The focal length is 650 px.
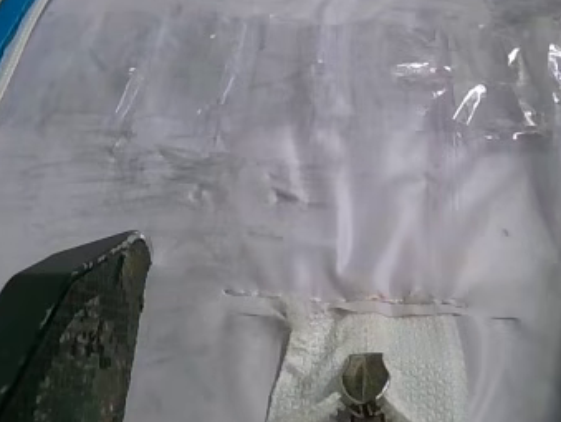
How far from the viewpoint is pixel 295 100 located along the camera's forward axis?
0.121 meters

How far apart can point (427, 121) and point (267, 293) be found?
1.73 inches

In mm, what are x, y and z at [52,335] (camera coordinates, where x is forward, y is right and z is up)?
(67, -23, -13)

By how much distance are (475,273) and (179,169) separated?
5.2cm

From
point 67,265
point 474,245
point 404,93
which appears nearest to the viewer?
point 67,265

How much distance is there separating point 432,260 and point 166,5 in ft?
0.281

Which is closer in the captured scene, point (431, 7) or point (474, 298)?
point (474, 298)

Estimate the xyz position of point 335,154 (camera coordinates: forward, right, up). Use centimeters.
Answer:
(11.2, 0.9, 1.0)

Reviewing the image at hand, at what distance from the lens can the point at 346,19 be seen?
0.137 metres

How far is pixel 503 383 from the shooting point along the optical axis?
0.087 m

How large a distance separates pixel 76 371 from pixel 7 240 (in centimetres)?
4.2

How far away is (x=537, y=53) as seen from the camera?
0.125m

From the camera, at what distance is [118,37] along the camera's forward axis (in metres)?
0.138

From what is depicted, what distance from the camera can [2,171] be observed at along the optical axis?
115 mm

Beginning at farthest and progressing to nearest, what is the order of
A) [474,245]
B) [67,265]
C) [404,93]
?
[404,93]
[474,245]
[67,265]

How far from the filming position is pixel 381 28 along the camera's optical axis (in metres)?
0.134

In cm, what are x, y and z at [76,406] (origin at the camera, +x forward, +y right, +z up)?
(7.2, -2.2, -2.1)

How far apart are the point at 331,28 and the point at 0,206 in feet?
0.239

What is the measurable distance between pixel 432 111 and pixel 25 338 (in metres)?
0.080

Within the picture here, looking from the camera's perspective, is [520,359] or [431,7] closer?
[520,359]

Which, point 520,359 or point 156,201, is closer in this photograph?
point 520,359

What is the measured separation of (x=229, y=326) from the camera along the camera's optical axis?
9.3 centimetres

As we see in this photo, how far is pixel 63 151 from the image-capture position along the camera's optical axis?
0.118 meters
